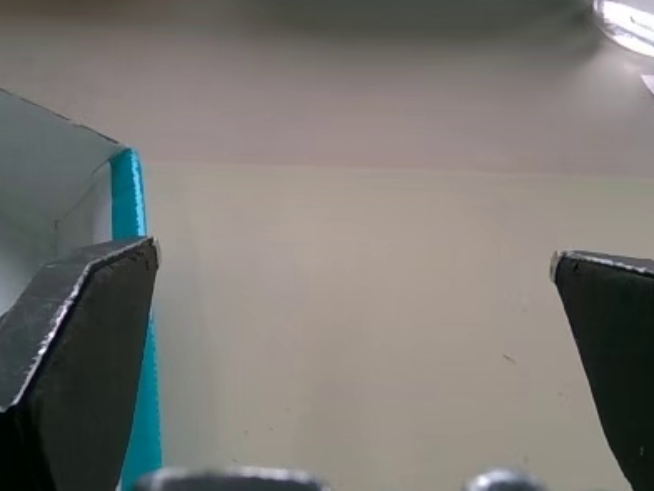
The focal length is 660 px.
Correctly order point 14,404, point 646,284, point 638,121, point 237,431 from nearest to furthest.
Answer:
point 14,404 < point 646,284 < point 237,431 < point 638,121

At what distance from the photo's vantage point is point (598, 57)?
0.343 meters

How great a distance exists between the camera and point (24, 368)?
6.1cm

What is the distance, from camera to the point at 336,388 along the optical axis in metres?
0.198

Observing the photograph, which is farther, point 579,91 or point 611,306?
point 579,91

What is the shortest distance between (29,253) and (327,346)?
0.102 m

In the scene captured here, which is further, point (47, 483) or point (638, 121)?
point (638, 121)

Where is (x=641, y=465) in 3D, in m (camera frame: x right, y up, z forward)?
(0.038, -0.027, 0.081)

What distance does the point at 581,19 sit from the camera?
36.4 cm

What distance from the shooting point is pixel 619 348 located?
0.086 metres

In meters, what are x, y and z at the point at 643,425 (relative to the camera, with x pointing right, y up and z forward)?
(0.038, -0.022, 0.081)

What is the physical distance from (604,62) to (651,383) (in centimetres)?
30.3

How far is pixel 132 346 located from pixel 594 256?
0.216ft

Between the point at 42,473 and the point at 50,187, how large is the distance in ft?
0.565

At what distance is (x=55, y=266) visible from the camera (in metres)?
0.076

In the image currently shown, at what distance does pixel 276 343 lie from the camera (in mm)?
207

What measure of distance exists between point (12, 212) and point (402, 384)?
139 mm

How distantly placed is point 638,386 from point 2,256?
0.631 ft

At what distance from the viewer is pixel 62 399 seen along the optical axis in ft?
0.210

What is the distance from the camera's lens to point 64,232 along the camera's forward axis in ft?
0.712

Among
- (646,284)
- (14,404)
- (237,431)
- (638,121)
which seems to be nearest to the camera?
(14,404)

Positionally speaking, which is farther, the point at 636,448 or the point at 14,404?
the point at 636,448

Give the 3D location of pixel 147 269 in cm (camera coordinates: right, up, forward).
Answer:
(-2.6, -0.3, 9.5)
